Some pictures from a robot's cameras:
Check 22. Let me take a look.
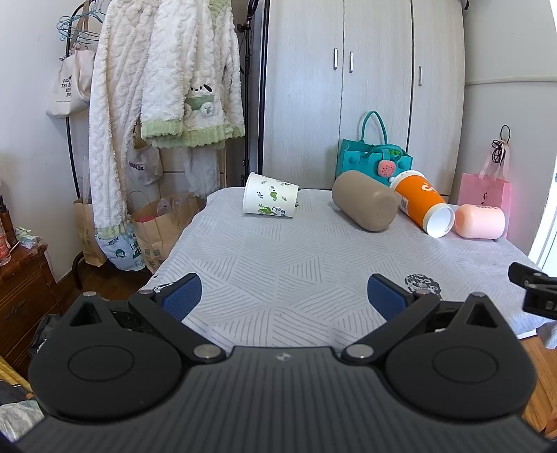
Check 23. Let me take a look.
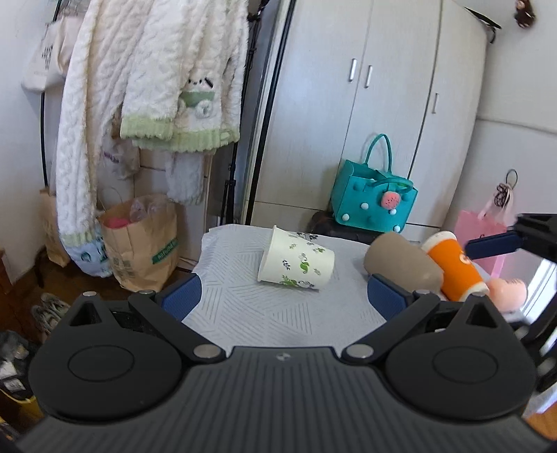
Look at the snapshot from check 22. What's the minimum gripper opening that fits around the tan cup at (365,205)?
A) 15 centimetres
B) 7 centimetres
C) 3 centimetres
B)
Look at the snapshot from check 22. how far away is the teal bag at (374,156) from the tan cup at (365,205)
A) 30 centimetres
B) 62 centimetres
B)
